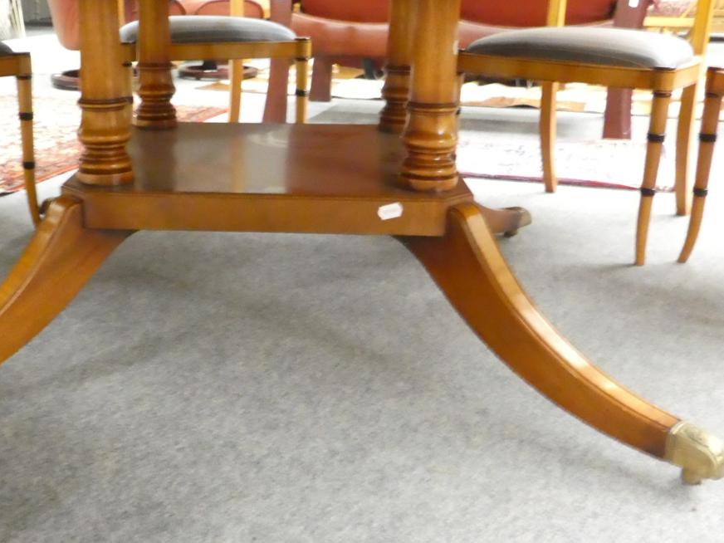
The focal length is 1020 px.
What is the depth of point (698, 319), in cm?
170.2
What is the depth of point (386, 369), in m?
1.533
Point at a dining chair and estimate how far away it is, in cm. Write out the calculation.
Position in the image: (609, 70)
Opposite edges: (489, 36), (692, 121)
Size in the image = sqrt((692 - 489)^2 + (121 - 36)^2) = 220 px
Physical size: about 41.7 cm
Distance = focal length * physical size / size in the image = 1020 * 41.7 / 220 = 193.3 cm
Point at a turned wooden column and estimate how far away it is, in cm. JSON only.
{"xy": [434, 71], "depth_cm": 145.1}
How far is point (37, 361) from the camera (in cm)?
154.3
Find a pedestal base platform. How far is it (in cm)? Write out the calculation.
Position in the image: (269, 181)
Opposite edges: (69, 181), (468, 189)
Size in the image = sqrt((468 - 69)^2 + (189 - 181)^2) = 399 px
Physical size: about 59.6 cm
Distance = focal length * physical size / size in the image = 1020 * 59.6 / 399 = 152.4 cm
